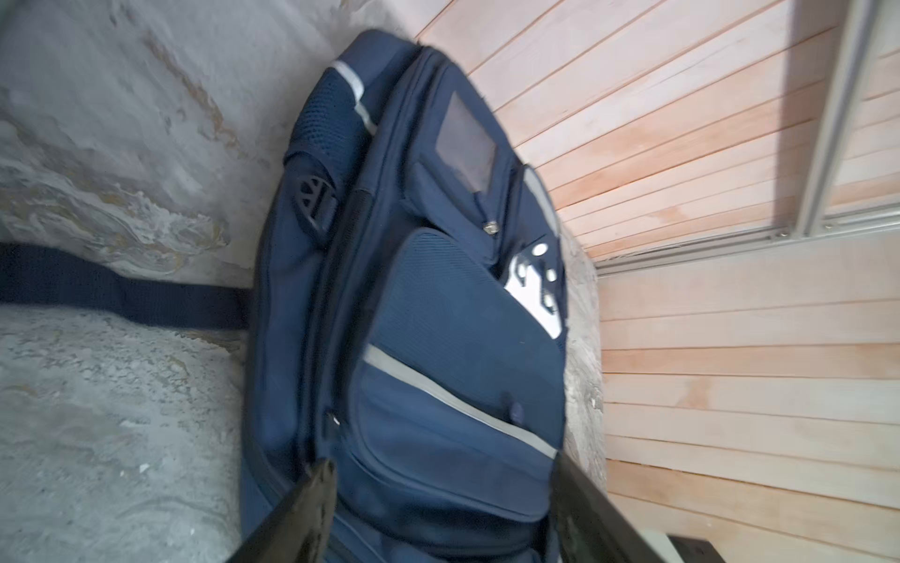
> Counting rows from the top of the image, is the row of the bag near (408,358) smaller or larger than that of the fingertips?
Smaller.
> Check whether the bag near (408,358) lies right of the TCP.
No.
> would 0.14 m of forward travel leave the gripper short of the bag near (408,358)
No.
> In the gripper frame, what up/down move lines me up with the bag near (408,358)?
Down 0.030 m.
